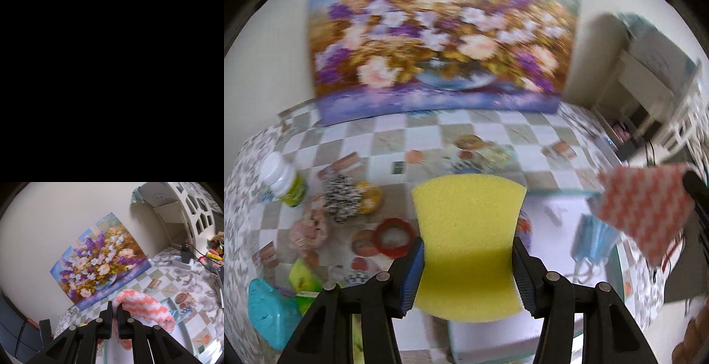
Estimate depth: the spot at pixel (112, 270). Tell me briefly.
Depth: 0.489 metres.
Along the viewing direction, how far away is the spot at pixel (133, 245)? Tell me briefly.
About 0.435 metres.
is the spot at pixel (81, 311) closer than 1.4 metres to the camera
yes
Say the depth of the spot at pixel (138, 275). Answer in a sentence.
The spot at pixel (138, 275) sits about 0.482 metres away.
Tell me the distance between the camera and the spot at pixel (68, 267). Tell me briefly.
0.500 metres from the camera.
